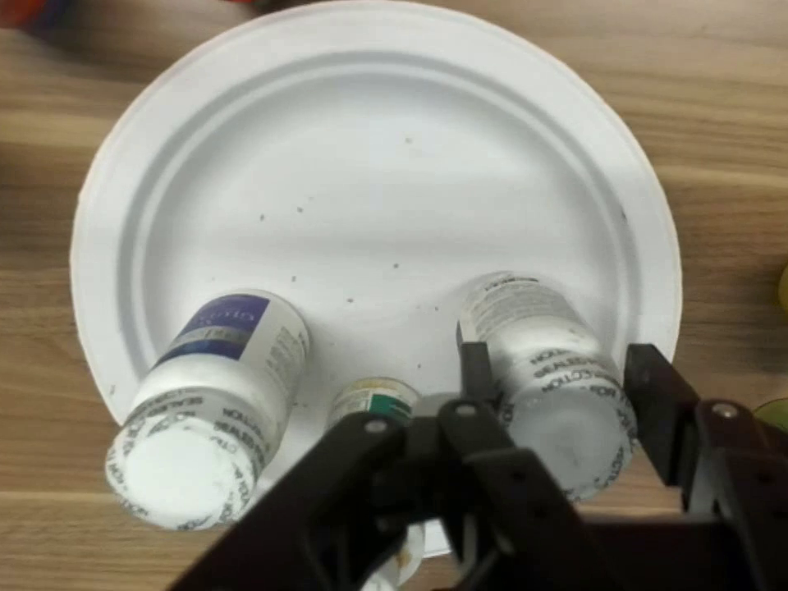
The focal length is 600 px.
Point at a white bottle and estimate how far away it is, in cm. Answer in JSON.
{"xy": [202, 433], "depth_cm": 16.1}
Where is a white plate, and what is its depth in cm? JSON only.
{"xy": [366, 157], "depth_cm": 21.7}
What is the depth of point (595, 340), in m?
0.177
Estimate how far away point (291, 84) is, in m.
0.200
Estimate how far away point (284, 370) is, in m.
0.203
